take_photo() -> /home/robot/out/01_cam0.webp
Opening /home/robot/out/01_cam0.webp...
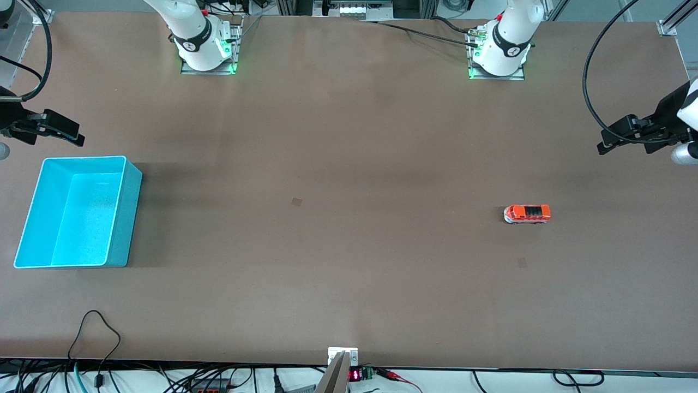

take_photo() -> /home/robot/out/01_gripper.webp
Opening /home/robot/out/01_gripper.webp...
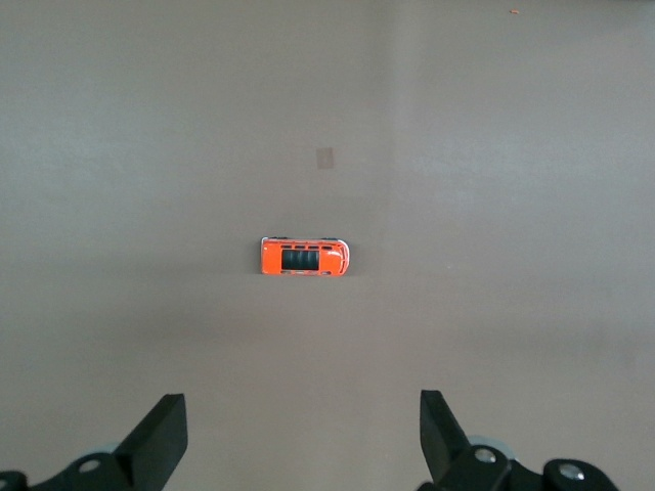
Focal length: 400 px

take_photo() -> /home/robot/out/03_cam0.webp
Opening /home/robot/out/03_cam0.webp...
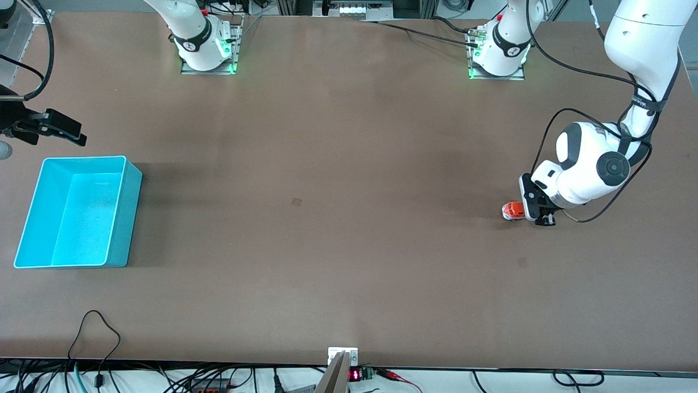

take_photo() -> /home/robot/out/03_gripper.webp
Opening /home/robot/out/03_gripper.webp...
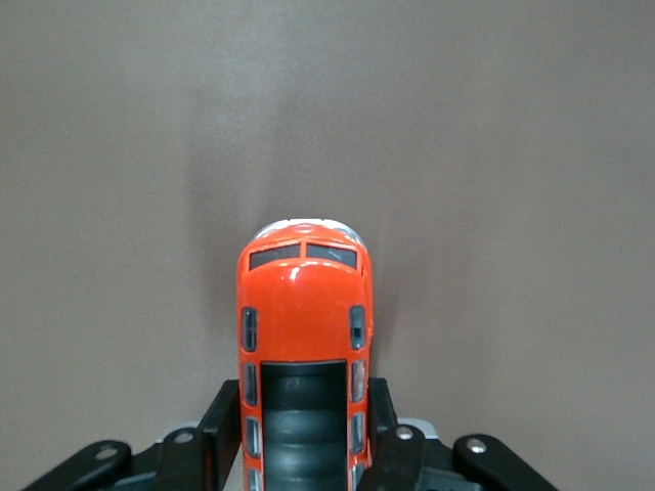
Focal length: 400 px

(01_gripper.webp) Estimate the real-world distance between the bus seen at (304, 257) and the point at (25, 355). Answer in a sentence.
The actual distance between the bus seen at (304, 257) and the point at (25, 355) is close to 17.3 in.
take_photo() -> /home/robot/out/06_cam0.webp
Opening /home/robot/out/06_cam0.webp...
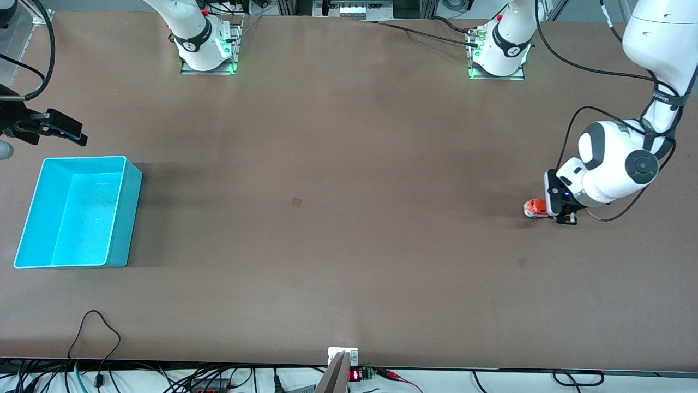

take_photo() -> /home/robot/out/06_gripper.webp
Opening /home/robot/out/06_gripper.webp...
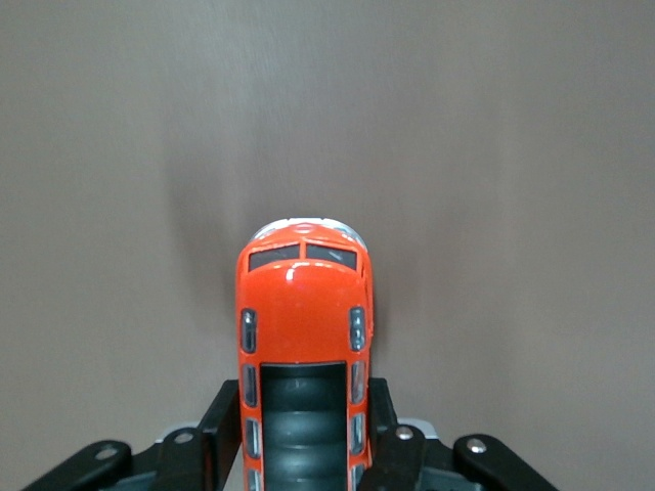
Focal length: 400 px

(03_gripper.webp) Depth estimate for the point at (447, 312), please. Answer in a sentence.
The distance from the camera to the point at (447, 312) is 6.7 in.
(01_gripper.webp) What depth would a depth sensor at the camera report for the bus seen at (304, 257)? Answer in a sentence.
In camera coordinates, the bus seen at (304, 257) has a depth of 21.2 in.
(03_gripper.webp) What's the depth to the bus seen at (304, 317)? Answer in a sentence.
The camera depth at the bus seen at (304, 317) is 4.9 in.
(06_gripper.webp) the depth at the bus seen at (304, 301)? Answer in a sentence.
The distance from the camera to the bus seen at (304, 301) is 5.0 in.
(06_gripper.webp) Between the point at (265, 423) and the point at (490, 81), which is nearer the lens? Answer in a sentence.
In the comparison between the point at (490, 81) and the point at (265, 423), the closer to the camera is the point at (265, 423).
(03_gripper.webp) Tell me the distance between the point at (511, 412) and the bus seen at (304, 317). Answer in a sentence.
Between the point at (511, 412) and the bus seen at (304, 317), the distance is 4.5 in.
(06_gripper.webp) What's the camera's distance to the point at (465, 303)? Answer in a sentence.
From the look of it, the point at (465, 303) is 6.8 in from the camera.
